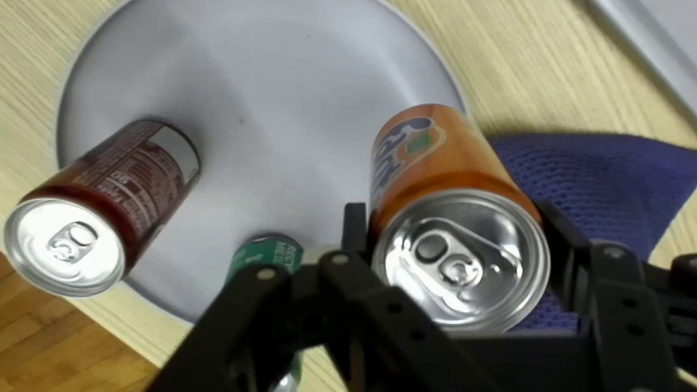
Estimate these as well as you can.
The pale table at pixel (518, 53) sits 27.8 centimetres from the camera.
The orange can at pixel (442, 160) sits 15.2 centimetres from the camera.
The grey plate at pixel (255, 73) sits 28.2 centimetres from the camera.
